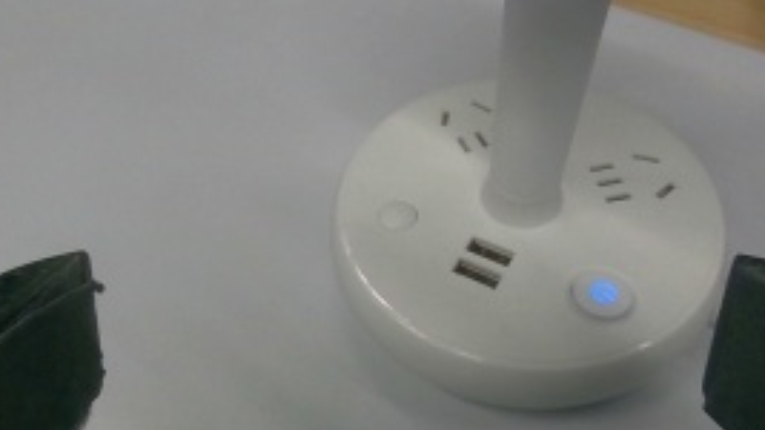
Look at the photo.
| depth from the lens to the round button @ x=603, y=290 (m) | 0.17 |
